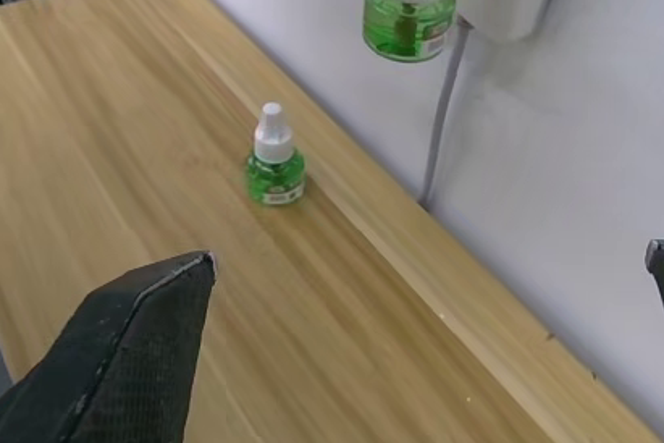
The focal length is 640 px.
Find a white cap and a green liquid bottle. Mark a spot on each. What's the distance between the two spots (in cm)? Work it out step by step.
White cap: pixel (275, 139), depth ≈ 42.8 cm
Green liquid bottle: pixel (404, 33), depth ≈ 29.0 cm
Gap across the image ≈ 9.0 cm
Depth gap = 42.8 - 29.0 = 13.8 cm
Total distance = sqrt(gap across the image^2 + depth gap^2) = sqrt(9.0^2 + 13.8^2) = 16.5 cm
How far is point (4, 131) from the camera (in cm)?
46.7
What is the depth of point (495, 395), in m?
0.35
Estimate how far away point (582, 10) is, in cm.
28.7
